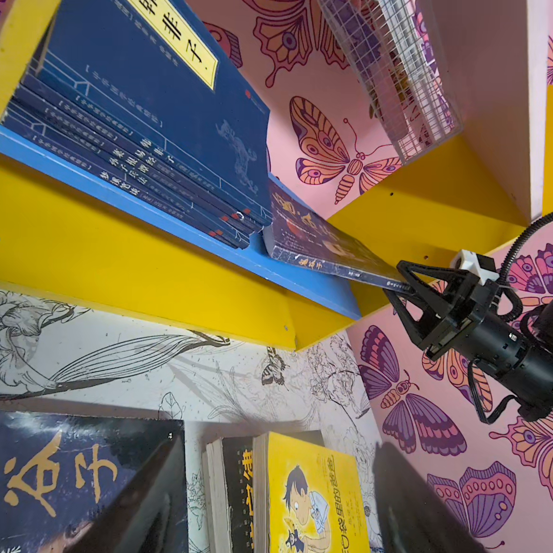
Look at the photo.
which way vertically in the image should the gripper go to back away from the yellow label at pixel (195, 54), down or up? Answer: Down.
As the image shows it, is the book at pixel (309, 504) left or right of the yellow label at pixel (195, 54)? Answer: Right.
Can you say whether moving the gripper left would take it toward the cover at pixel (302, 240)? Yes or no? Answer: No.
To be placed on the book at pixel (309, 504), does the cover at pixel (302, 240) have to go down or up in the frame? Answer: Down.
